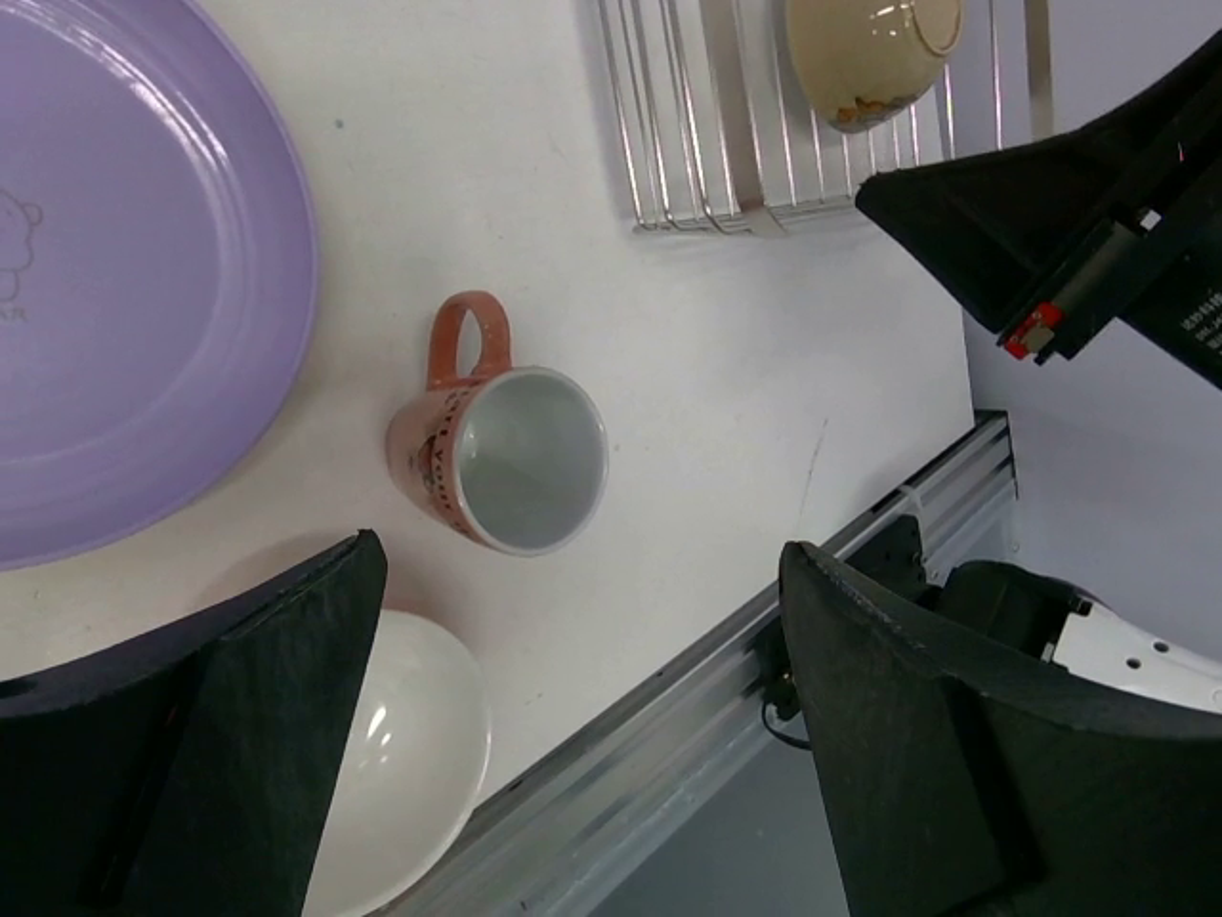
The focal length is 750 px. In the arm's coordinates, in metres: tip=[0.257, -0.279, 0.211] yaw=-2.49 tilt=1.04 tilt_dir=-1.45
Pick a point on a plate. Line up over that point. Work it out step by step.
Plate: at (159, 249)
Spot straight below the gripper: (277, 489)
Offset right in the picture ≈ -0.043 m
Offset up in the picture ≈ 0.087 m
Picture right, in the arm's axes = (cos(yaw), sin(yaw)) = (cos(-2.49), sin(-2.49)) = (-0.795, -0.606)
Picture up, in the arm's axes = (-sin(yaw), cos(yaw)) = (0.606, -0.795)
Move = offset right × picture right + offset up × picture up = -0.043 × (-0.795, -0.606) + 0.087 × (0.606, -0.795) = (0.087, -0.043) m
Target = tip + move = (0.257, -0.279) + (0.087, -0.043) = (0.344, -0.322) m
Distance to move = √(0.087² + (-0.043)²) = 0.097 m
Lined up to begin with (within 0.02 m)? 0.097 ≥ 0.02, so no
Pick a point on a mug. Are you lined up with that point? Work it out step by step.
Mug: at (499, 449)
Spot straight below the gripper: (277, 489)
Offset right in the picture ≈ 0.093 m
Offset up in the picture ≈ 0.016 m
Picture right, in the arm's axes = (cos(yaw), sin(yaw)) = (cos(-2.49), sin(-2.49)) = (-0.795, -0.606)
Picture up, in the arm's axes = (-sin(yaw), cos(yaw)) = (0.606, -0.795)
Move = offset right × picture right + offset up × picture up = 0.093 × (-0.795, -0.606) + 0.016 × (0.606, -0.795) = (-0.064, -0.069) m
Target = tip + move = (0.257, -0.279) + (-0.064, -0.069) = (0.193, -0.348) m
Distance to move = √((-0.064)² + (-0.069)²) = 0.094 m
Lined up (within 0.02 m)? 0.094 ≥ 0.02, so no
